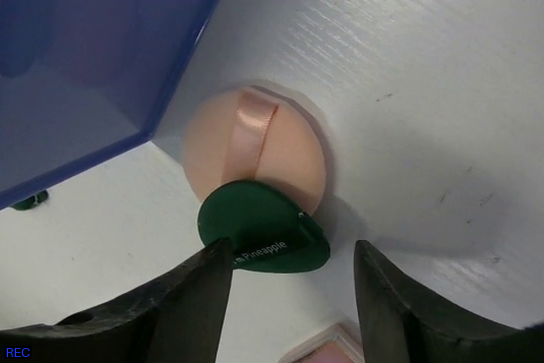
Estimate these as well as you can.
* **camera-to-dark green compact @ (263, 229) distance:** 14.1 cm.
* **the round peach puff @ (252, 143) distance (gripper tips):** 4.1 cm.
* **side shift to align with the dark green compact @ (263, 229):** Left by 1.0 cm.
